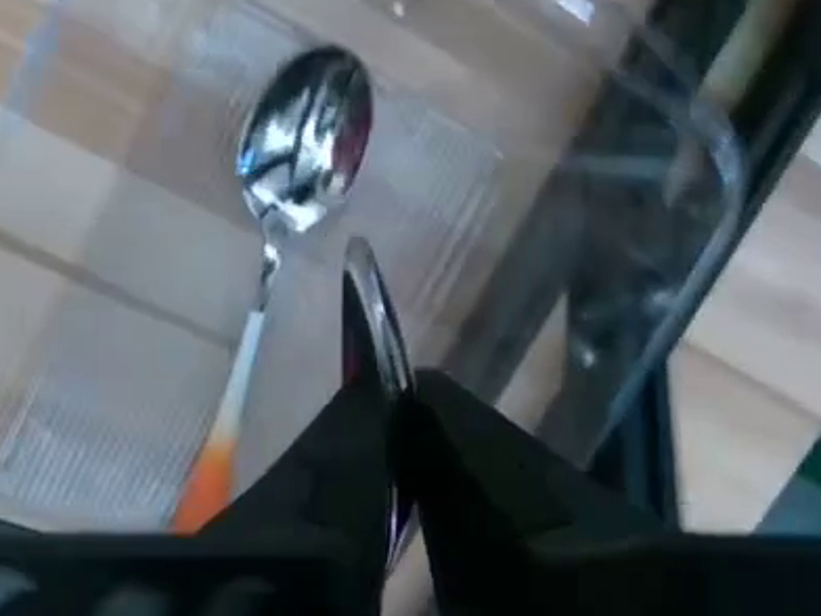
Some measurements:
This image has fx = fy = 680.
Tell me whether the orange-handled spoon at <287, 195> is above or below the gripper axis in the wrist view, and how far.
In the gripper's frame, the orange-handled spoon at <287, 195> sits relative to its pointing line, up or down, at 0.1 inches up.
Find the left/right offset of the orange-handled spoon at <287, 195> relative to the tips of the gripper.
The sideways correction needed to align the end effector with the orange-handled spoon at <287, 195> is 1.1 inches left.
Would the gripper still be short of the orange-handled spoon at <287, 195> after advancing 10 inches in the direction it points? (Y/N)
N
